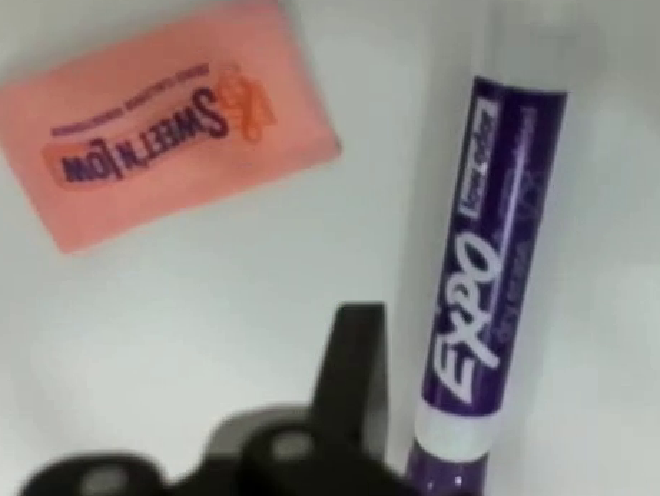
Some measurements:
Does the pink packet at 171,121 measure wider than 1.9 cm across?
yes
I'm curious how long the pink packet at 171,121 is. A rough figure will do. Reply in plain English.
In the real world, the longest dimension of the pink packet at 171,121 is about 6 cm.
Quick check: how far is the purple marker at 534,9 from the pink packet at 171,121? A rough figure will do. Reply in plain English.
As the crow flies, the purple marker at 534,9 to the pink packet at 171,121 is 7 cm.
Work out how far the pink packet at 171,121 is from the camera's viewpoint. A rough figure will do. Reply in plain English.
The range from the camera to the pink packet at 171,121 is 20 cm.
